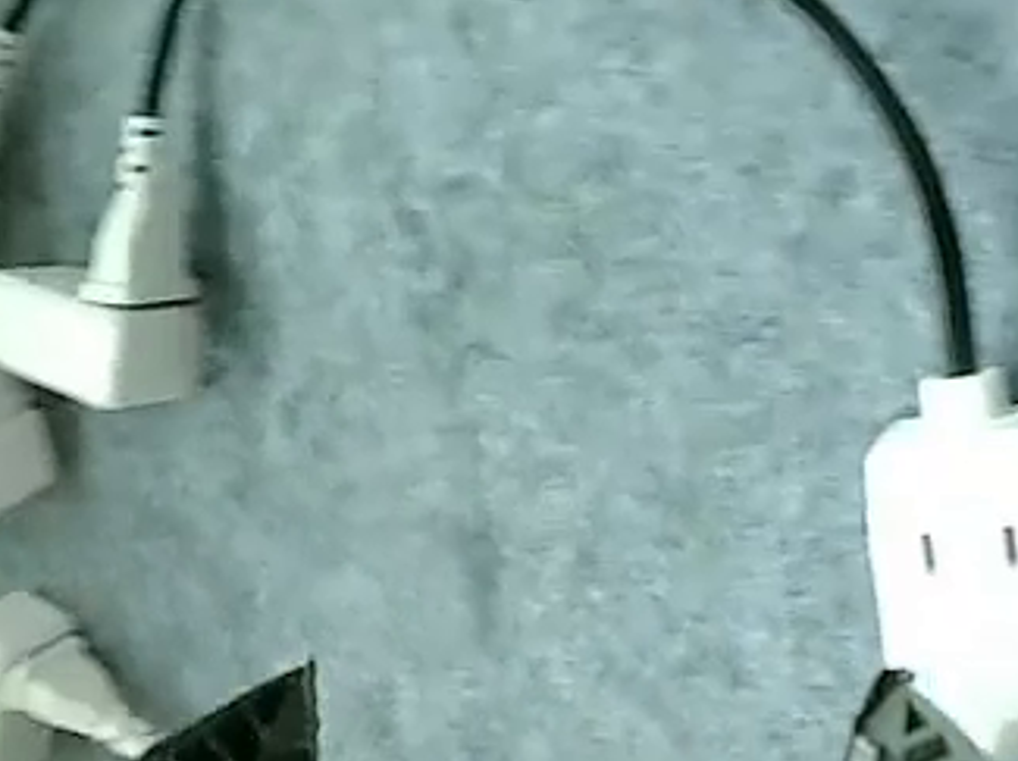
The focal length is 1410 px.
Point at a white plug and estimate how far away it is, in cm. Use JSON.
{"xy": [981, 543], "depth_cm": 22.0}
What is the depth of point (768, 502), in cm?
25.8
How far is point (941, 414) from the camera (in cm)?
22.1
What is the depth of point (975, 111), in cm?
22.4
